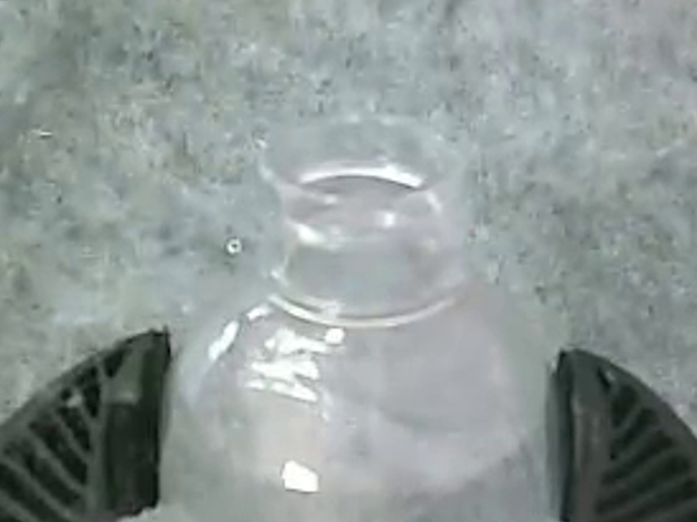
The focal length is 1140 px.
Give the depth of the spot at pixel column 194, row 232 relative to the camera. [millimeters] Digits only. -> 230
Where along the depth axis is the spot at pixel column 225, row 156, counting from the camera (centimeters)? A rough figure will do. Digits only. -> 23
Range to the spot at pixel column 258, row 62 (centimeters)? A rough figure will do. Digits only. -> 23
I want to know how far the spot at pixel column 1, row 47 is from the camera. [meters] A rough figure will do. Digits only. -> 0.24
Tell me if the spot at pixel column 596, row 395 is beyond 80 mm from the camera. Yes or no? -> yes
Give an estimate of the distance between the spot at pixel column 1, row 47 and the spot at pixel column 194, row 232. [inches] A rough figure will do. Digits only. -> 2
